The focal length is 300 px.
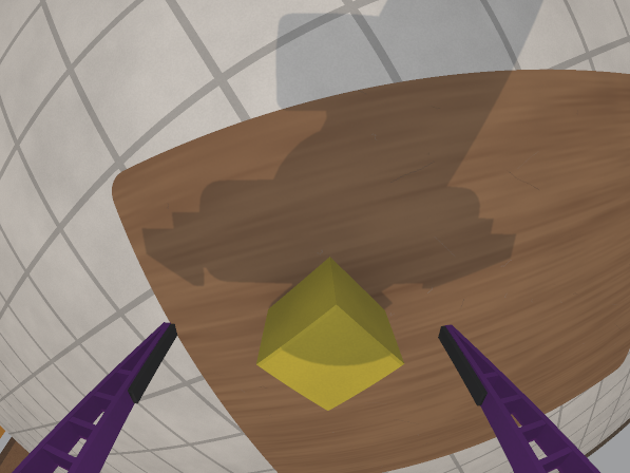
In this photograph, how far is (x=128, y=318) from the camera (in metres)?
0.14

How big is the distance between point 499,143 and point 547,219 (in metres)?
0.05

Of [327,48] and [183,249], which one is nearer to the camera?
[327,48]

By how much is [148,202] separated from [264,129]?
0.06 m

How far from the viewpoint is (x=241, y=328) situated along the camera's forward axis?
13.6cm

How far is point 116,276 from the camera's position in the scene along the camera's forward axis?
12.7cm

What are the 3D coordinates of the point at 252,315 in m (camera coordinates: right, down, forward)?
(-0.029, 0.036, 0.133)

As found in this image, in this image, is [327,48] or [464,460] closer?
[327,48]

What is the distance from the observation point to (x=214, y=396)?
6.10 inches

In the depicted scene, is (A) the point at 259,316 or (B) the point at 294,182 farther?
(A) the point at 259,316

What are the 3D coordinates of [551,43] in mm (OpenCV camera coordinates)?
(110, -90, 88)

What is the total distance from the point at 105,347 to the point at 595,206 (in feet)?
0.98

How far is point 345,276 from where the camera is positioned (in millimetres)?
120

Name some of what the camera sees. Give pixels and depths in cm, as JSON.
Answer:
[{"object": "cube", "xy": [328, 338], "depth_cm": 9.2}]

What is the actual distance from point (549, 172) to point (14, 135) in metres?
0.28

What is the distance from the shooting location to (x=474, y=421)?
0.17 metres

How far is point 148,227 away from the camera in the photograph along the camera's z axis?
0.387ft

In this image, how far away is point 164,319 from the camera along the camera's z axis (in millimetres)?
135
